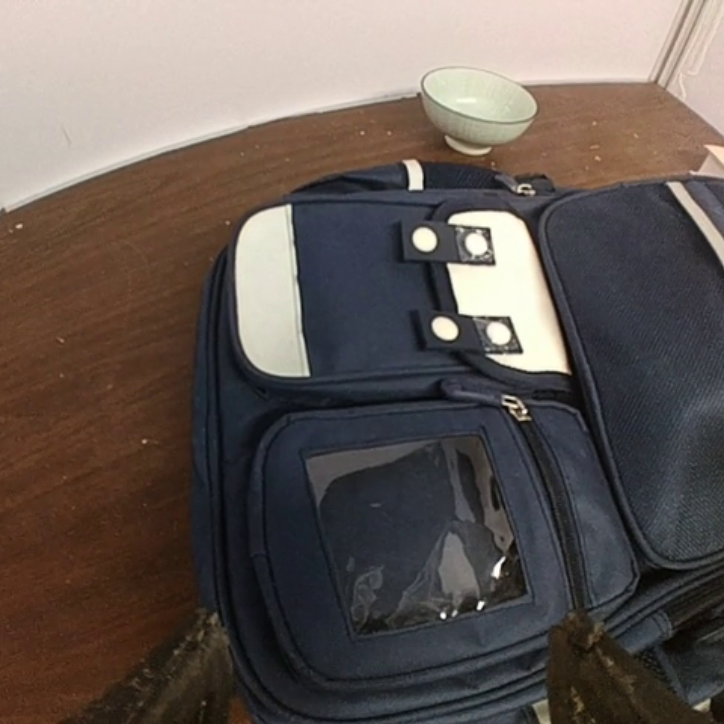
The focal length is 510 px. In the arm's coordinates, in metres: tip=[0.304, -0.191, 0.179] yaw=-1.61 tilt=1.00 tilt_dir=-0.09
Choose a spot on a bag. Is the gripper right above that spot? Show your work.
Bag: at (500, 403)
Where the gripper would land: (367, 654)
Offset right in the image: about 0.061 m
Offset up in the image: about 0.113 m
Image right, in the arm's axes = (cos(yaw), sin(yaw)) = (cos(-1.61), sin(-1.61)) = (-0.039, -0.999)
Image up, in the arm's axes = (-sin(yaw), cos(yaw)) = (0.999, -0.039)
Move = offset right * image right + offset up * image up = 0.061 * (-0.039, -0.999) + 0.113 * (0.999, -0.039) = (0.111, -0.065) m
Target = tip + move = (0.304, -0.191) + (0.111, -0.065) = (0.415, -0.256) m
Length of the move = sqrt(0.111^2 + (-0.065)^2) = 0.129 m
Lined up (within 0.02 m)? 0.129 >= 0.02, so no
